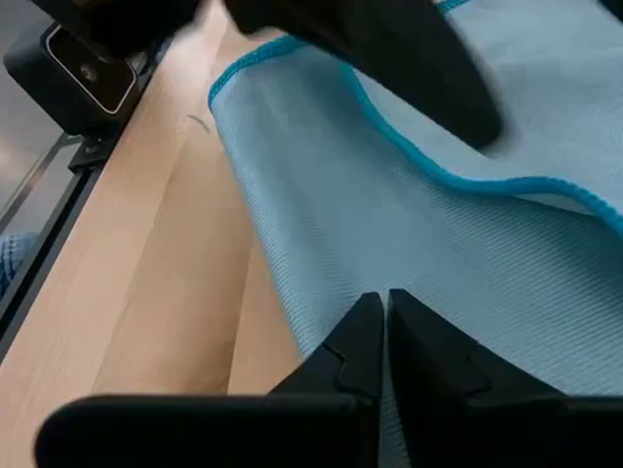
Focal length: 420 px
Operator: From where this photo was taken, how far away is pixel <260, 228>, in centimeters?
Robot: 13.2 centimeters
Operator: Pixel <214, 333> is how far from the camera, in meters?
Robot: 0.116 meters
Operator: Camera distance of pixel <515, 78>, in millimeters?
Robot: 142 millimeters
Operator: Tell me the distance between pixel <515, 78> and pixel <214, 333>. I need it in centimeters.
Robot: 13.0 centimeters
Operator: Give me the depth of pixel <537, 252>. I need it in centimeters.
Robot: 10.2 centimeters
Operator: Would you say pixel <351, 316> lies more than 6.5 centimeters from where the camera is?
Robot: yes
